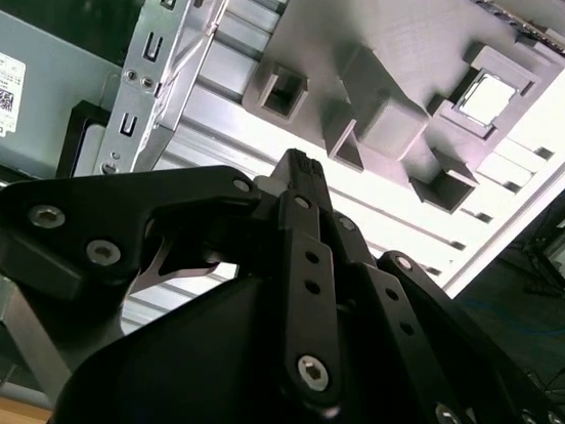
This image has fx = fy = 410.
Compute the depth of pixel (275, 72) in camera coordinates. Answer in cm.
about 29.5cm

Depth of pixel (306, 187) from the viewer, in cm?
about 13.8cm

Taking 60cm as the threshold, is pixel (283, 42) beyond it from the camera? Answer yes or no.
no

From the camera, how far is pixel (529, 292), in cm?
about 158.5cm

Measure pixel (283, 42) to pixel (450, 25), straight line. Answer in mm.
about 128mm

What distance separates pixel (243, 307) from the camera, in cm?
about 8.1cm

